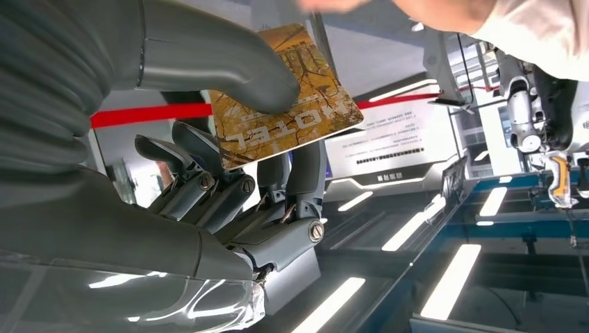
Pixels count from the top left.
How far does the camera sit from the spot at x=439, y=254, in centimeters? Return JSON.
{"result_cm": 359.5}
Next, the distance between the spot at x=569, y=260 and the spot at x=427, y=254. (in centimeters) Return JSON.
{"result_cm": 121.3}
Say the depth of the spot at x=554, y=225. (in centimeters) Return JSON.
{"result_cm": 309.3}
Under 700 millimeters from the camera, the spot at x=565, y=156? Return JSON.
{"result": false}
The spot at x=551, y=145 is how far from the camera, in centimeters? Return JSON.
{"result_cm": 141.8}
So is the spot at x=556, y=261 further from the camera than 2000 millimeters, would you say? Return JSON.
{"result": true}
